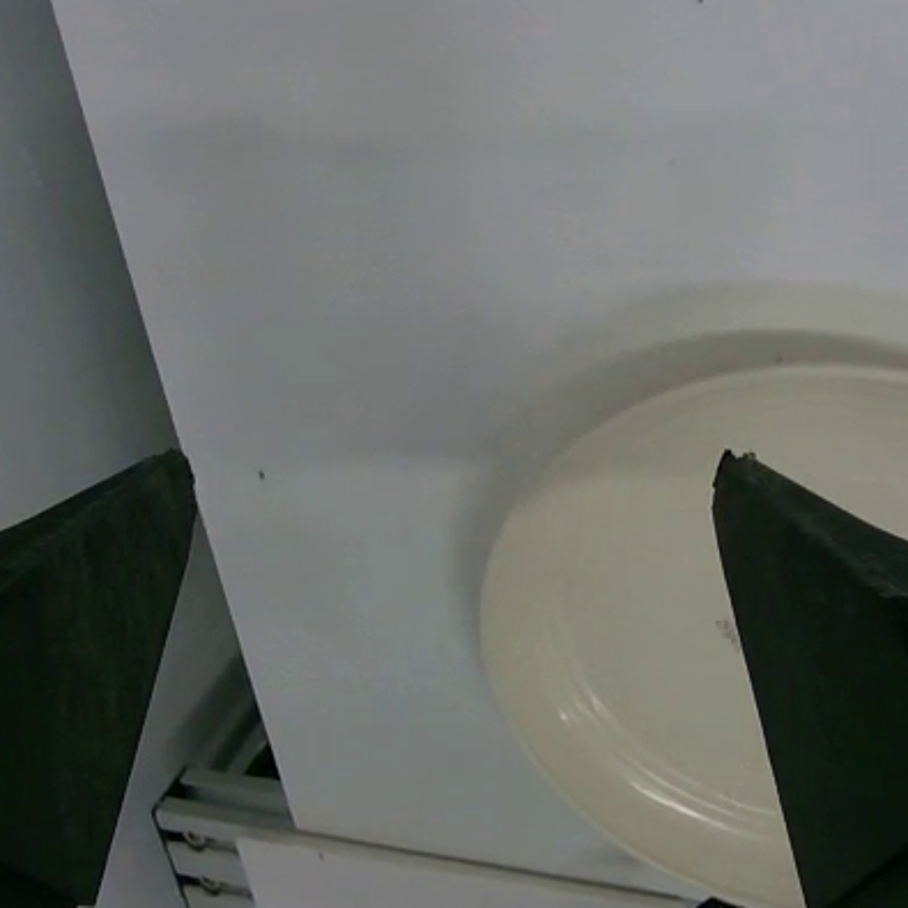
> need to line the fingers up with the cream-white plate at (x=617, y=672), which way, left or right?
Right.
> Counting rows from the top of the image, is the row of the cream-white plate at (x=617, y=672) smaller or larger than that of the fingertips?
Larger.
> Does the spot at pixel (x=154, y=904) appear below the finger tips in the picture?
Yes.
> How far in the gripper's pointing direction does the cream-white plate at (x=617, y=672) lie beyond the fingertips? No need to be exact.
3cm.
